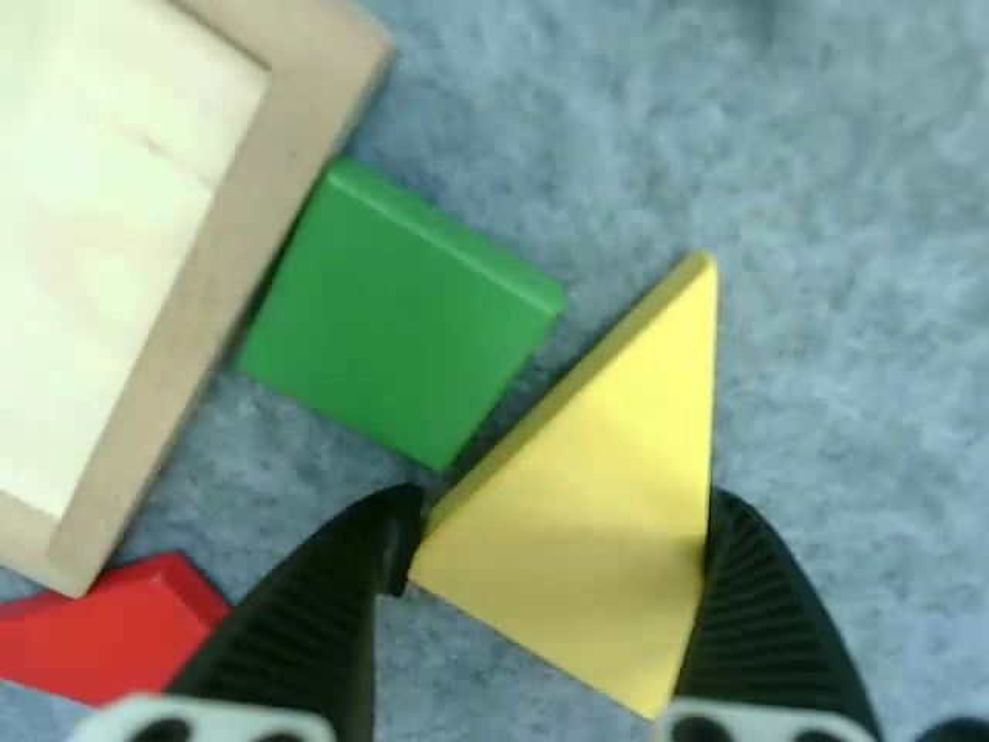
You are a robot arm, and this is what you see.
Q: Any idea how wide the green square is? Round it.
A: about 3 cm
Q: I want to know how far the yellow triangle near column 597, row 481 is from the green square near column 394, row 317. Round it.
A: about 4 cm
